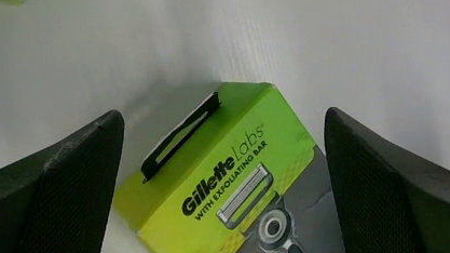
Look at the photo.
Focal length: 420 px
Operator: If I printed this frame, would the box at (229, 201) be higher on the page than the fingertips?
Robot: no
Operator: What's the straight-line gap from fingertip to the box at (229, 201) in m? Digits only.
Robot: 0.072
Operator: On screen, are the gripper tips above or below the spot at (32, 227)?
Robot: above
